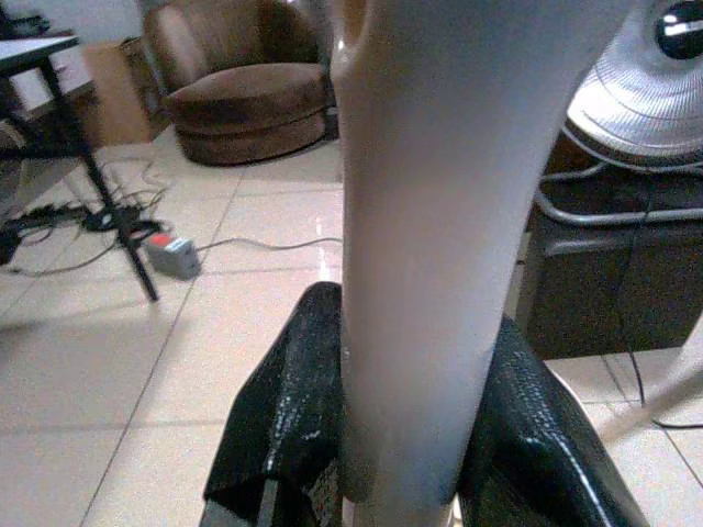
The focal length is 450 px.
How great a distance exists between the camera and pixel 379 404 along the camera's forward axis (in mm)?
58

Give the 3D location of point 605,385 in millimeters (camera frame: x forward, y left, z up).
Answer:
(864, -488, -234)

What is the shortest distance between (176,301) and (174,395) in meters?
0.307

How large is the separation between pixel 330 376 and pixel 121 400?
1008 millimetres

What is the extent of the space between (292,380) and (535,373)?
33mm

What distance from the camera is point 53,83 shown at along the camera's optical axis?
0.816 m

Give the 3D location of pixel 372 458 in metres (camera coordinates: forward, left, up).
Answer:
(0.063, -0.003, -0.027)

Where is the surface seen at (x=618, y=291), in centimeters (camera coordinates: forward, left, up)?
(84.8, -50.4, -5.0)

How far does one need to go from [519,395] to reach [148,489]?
2.912ft

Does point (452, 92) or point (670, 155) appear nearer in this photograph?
point (452, 92)

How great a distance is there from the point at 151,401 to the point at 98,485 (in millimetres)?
170

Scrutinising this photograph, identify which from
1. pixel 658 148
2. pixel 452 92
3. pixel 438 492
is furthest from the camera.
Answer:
pixel 658 148

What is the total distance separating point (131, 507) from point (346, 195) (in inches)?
35.24

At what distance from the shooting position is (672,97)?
76.1 cm

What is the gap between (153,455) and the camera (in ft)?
2.679

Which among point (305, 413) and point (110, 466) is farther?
point (110, 466)

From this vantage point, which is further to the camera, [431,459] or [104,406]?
[104,406]

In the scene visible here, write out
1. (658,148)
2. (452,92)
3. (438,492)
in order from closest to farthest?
1. (452,92)
2. (438,492)
3. (658,148)

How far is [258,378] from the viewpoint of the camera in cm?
6.9

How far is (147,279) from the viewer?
110.7cm

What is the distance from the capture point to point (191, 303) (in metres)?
1.146

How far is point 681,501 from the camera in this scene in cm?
70.0

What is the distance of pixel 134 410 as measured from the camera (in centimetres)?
89.6
